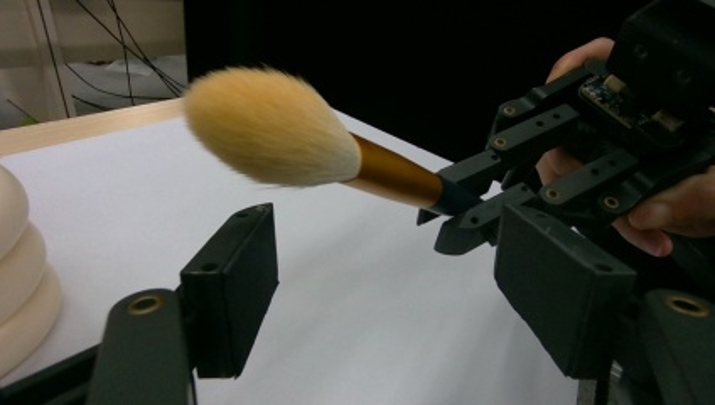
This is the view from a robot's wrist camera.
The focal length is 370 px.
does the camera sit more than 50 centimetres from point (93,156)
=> no
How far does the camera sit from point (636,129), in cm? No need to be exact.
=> 16 centimetres
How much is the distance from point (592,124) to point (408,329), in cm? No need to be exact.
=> 18 centimetres
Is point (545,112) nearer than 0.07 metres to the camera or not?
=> no
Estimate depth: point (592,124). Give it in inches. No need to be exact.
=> 7 inches
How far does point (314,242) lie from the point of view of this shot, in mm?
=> 329 millimetres
